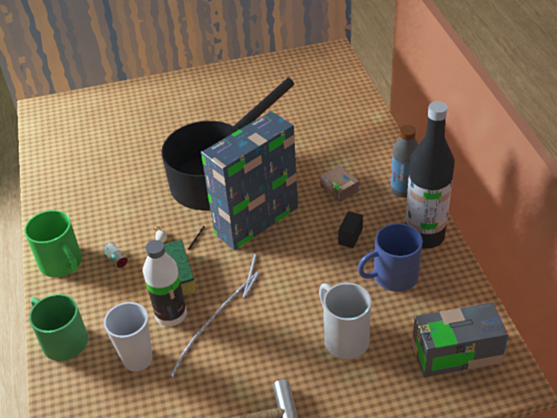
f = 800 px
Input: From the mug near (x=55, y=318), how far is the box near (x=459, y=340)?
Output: 0.68 metres
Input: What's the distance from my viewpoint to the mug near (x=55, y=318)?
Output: 1.40 metres
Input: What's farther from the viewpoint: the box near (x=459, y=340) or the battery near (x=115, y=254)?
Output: the battery
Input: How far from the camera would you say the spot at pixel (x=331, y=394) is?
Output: 1.29 metres
